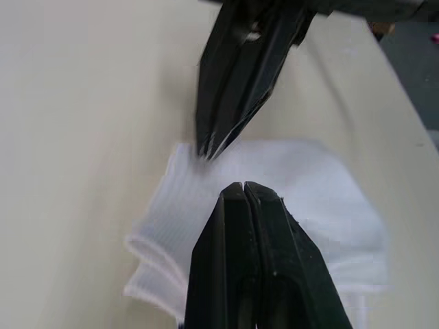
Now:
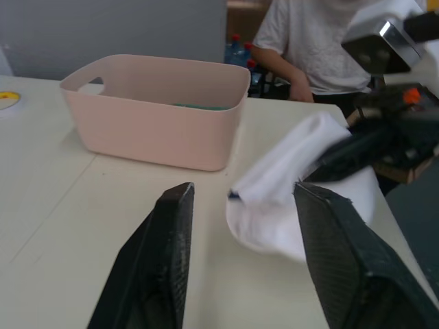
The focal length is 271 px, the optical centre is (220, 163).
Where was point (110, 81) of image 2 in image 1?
out of view
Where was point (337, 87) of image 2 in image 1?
out of view
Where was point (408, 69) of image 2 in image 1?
out of view
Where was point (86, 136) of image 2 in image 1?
out of view
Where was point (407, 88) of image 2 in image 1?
out of view
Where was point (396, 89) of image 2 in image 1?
out of view
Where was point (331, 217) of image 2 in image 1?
on the gripper
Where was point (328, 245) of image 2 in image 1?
on the gripper
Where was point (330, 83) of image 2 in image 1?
out of view
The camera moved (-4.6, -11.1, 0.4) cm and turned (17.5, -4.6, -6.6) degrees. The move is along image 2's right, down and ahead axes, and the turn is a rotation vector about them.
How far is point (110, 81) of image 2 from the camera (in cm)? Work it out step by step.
Match in image 1: out of view, so can't triangulate
Depth: about 45.1 cm
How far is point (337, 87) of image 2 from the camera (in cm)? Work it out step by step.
Match in image 1: out of view, so can't triangulate
Depth: about 93.8 cm
